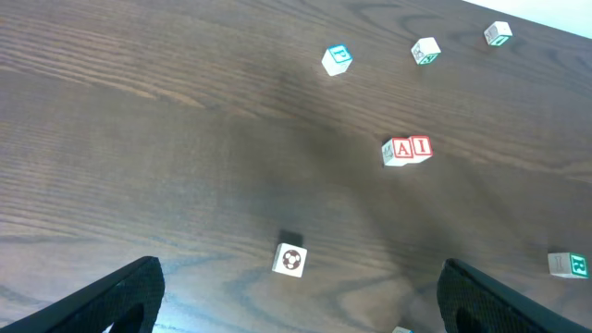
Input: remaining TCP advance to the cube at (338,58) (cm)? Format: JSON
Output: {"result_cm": 38.8}
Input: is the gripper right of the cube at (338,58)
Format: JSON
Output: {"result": false}
